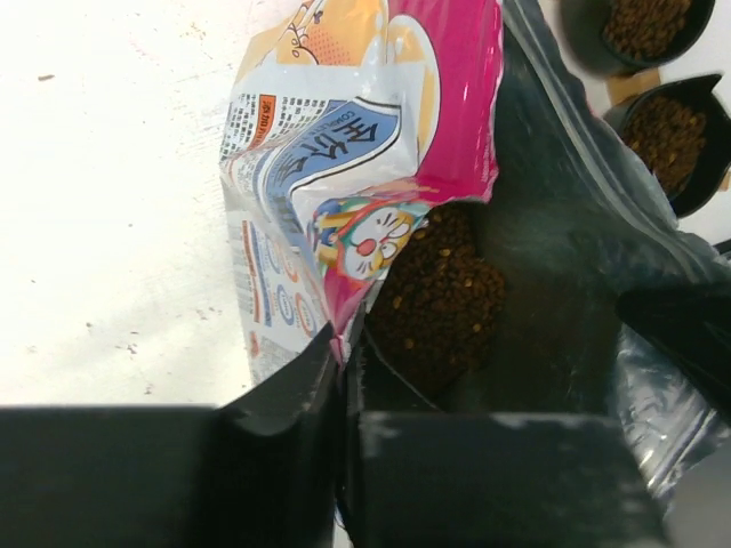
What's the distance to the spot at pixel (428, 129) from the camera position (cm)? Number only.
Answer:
12.6
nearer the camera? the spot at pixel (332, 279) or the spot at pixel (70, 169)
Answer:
spot at pixel (332, 279)
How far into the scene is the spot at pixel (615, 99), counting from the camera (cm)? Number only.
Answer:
44.8
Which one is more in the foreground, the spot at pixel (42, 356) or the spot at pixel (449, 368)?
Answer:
spot at pixel (449, 368)
